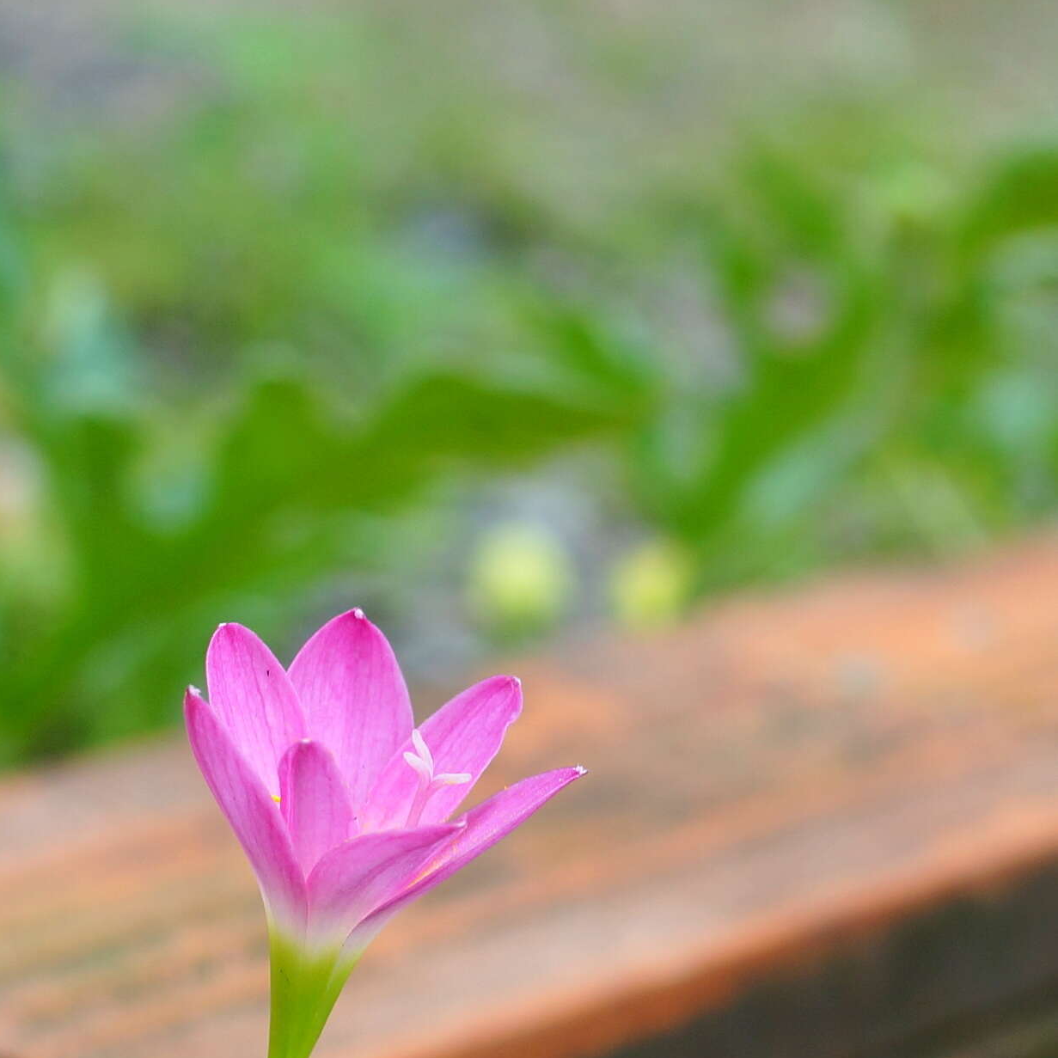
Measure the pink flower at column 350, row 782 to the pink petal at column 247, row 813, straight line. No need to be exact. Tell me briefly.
18 millimeters
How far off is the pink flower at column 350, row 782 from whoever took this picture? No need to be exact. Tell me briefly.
Around 428 millimeters.
